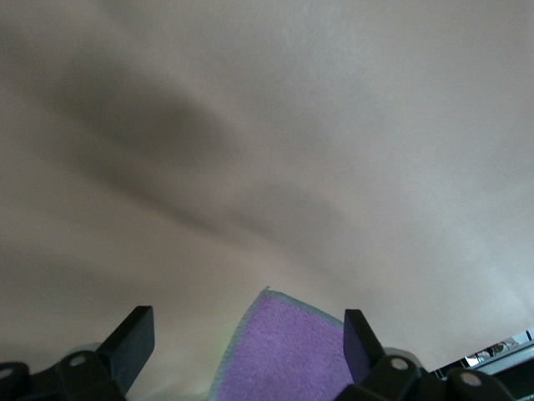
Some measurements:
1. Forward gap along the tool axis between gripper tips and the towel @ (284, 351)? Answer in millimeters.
Roughly 33 mm ahead of the tips.
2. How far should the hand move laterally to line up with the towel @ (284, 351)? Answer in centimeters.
My estimate is 2.0 cm to the right.
